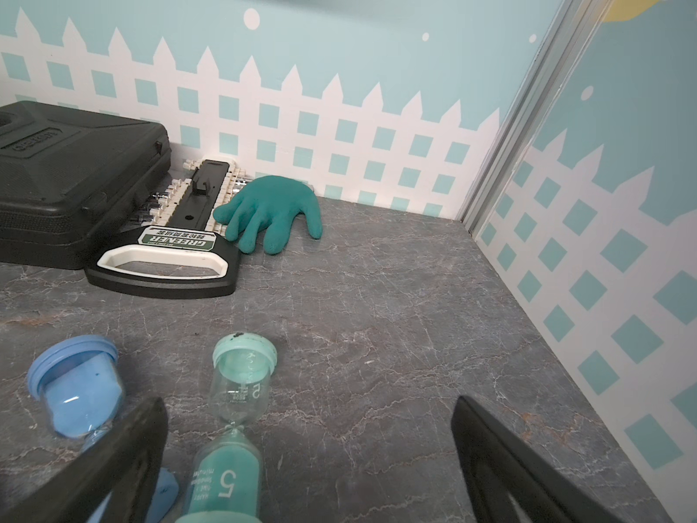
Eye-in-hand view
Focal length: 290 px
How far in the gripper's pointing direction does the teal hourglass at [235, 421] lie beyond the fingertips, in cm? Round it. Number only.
5
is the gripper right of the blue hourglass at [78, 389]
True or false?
True
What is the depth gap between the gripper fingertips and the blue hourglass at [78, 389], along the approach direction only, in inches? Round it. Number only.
2
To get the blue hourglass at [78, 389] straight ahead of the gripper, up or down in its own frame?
down
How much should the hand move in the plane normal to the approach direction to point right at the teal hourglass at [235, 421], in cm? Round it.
left: 5 and down: 7
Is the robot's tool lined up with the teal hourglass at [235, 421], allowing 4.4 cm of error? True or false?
False
